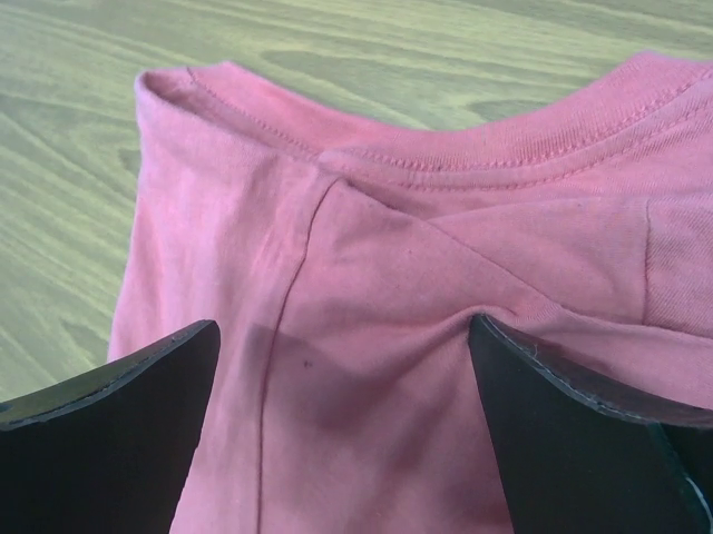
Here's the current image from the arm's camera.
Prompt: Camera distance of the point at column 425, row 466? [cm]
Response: approx. 14.6 cm

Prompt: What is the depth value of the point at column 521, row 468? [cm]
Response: approx. 10.4 cm

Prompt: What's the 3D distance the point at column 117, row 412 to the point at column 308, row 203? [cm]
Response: approx. 9.7 cm

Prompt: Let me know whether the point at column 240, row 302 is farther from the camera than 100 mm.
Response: yes

